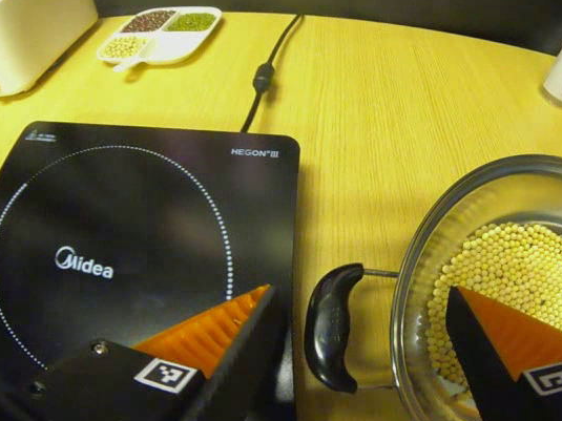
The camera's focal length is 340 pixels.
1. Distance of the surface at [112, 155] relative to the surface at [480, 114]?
36.5cm
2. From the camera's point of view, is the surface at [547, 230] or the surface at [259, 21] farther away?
the surface at [259, 21]
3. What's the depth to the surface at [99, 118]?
31.6cm
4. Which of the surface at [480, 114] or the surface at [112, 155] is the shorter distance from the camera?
the surface at [112, 155]
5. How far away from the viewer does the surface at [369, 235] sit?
24.9cm
